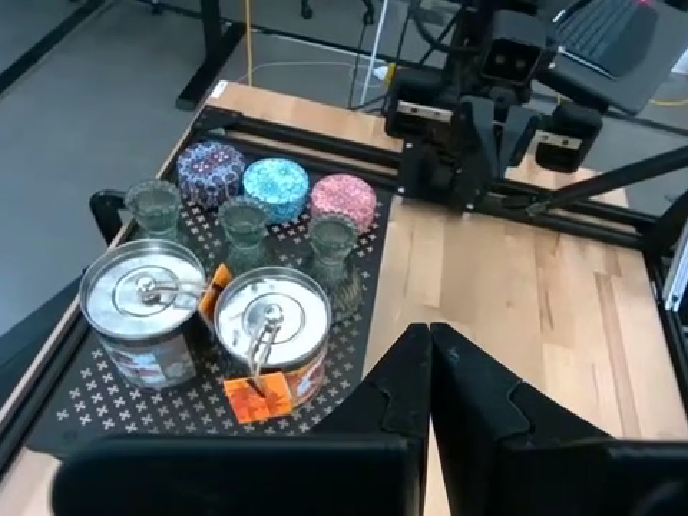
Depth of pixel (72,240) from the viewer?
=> Approximately 1.585m
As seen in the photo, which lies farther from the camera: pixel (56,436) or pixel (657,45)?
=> Pixel (657,45)
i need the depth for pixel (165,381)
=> Approximately 0.344m
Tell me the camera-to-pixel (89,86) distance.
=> Approximately 2.080m
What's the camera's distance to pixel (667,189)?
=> Approximately 1.935m
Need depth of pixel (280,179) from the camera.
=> Approximately 0.456m
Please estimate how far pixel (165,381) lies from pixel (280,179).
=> Approximately 0.210m
